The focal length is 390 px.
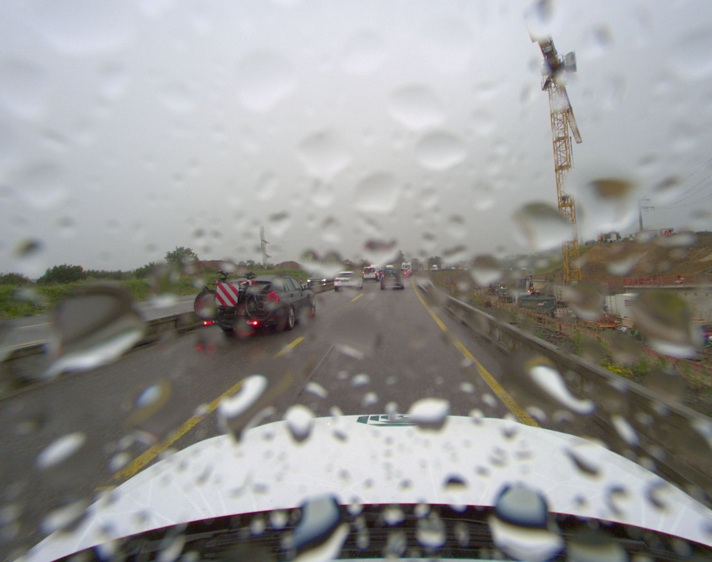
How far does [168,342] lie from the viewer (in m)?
8.11

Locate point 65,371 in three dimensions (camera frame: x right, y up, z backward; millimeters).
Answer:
(-4657, -1430, -6690)

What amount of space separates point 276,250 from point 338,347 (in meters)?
2.55

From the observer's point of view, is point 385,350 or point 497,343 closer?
point 497,343

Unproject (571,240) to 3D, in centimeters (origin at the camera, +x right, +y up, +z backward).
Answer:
(2862, 535, -4936)

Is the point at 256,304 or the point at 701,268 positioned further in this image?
the point at 701,268

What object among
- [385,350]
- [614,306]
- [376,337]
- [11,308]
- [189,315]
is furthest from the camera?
[614,306]

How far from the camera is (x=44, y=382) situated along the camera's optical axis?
20.9ft

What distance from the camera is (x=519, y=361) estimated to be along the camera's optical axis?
232 inches

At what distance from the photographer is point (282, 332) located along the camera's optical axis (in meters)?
8.99

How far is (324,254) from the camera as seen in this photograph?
27.4 meters

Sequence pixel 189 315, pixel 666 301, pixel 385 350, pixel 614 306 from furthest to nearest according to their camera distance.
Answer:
1. pixel 614 306
2. pixel 666 301
3. pixel 189 315
4. pixel 385 350

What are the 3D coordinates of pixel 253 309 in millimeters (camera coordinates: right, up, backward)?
(-2161, -593, -8519)

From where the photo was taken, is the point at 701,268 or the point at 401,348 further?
the point at 701,268

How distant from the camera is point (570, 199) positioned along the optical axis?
4908cm

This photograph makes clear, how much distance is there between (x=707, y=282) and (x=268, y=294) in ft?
163

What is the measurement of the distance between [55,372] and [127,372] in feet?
4.23

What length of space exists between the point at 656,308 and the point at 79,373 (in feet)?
155

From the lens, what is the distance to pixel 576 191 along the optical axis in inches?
1918

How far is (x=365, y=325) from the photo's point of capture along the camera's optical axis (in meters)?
10.9

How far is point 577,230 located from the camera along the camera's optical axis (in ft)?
160

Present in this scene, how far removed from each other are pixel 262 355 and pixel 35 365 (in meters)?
3.62

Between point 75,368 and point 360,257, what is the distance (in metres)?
21.2
